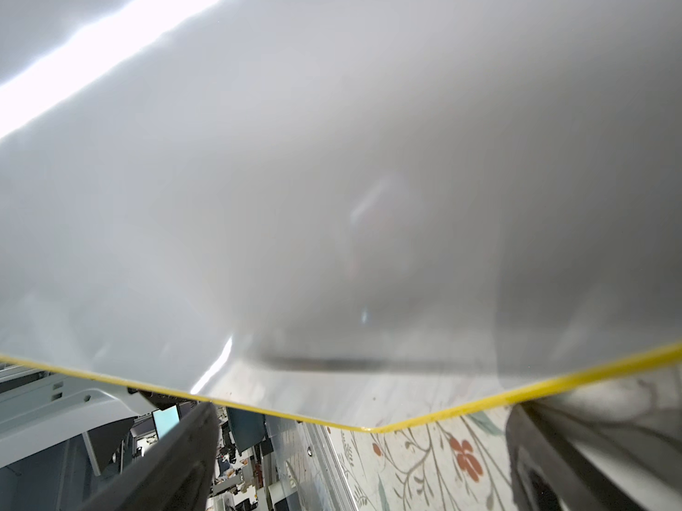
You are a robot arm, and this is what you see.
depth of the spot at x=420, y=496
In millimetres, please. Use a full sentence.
From where the picture was taken, the spot at x=420, y=496 is about 155 mm away.
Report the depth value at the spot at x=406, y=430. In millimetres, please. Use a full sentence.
The camera is separated from the spot at x=406, y=430 by 155 mm.
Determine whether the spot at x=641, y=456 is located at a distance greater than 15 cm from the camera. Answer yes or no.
no
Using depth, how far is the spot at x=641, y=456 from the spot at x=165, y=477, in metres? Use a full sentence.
The direct distance between the spot at x=641, y=456 and the spot at x=165, y=477 works out to 0.104 m.
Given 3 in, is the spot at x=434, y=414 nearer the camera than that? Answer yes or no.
no
